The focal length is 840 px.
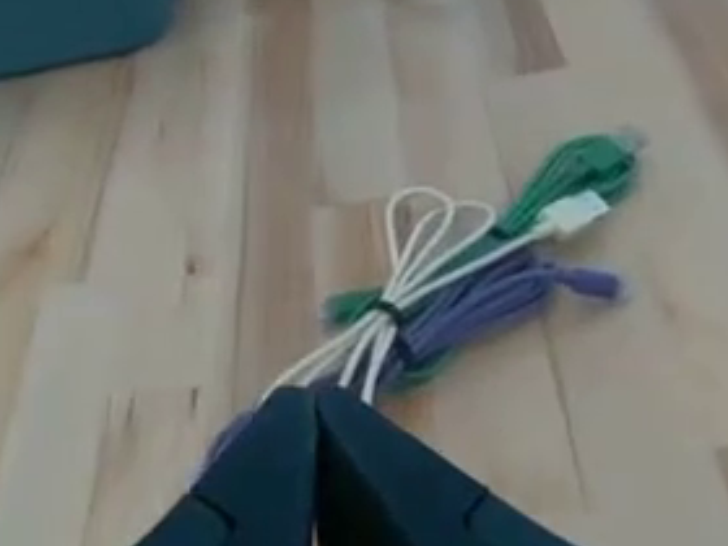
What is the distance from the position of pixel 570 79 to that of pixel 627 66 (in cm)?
2.9

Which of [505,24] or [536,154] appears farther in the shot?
[505,24]

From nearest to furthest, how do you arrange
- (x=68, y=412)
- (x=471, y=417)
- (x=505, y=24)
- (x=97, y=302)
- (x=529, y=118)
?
(x=471, y=417) < (x=68, y=412) < (x=97, y=302) < (x=529, y=118) < (x=505, y=24)

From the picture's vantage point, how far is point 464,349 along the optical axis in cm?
34.2

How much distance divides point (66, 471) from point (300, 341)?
0.11 metres

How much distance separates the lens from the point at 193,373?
0.35 metres

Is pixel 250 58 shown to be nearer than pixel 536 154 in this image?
No

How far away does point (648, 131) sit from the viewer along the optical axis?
1.368 ft

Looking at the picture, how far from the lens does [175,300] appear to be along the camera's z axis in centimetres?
38.3

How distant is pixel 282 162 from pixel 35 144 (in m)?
0.17

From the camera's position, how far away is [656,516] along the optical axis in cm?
28.6

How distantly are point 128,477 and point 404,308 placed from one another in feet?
0.42

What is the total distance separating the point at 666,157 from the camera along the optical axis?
40.4cm

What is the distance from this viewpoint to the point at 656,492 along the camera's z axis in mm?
292

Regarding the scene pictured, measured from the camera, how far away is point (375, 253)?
15.27 inches

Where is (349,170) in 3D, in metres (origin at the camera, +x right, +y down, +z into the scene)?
(-0.009, -0.052, 0.430)

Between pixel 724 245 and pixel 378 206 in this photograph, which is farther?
pixel 378 206

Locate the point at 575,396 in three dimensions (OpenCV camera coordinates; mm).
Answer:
(75, 45, 321)

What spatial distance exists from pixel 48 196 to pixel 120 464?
0.632ft

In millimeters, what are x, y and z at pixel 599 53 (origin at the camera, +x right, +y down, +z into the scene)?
(120, -115, 465)

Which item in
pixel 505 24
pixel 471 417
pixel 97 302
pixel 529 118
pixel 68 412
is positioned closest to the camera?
pixel 471 417

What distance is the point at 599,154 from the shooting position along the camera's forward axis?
0.40m

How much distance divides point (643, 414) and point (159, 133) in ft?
0.99
